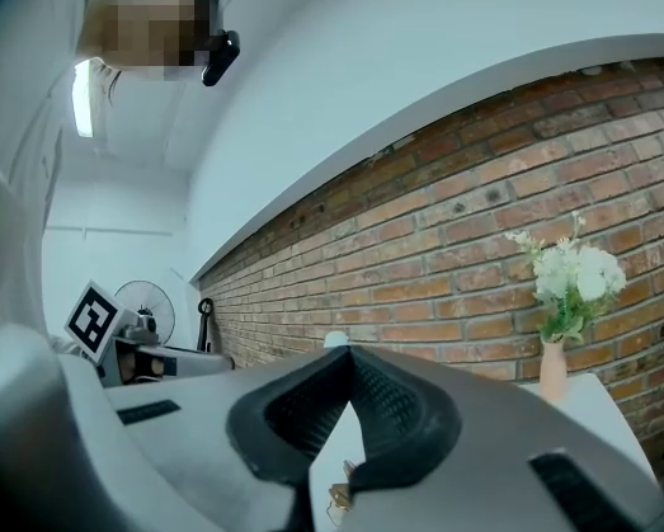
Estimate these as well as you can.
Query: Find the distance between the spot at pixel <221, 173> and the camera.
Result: That's 117.5 centimeters.
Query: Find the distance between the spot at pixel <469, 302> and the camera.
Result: That's 38.0 centimeters.
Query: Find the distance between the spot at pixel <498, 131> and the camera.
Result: That's 29.2 centimeters.
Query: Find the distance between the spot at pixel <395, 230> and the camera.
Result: That's 50.7 centimeters.
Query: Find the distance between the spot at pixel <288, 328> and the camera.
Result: That's 88.1 centimeters.
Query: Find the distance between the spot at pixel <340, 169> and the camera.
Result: That's 55.8 centimeters.
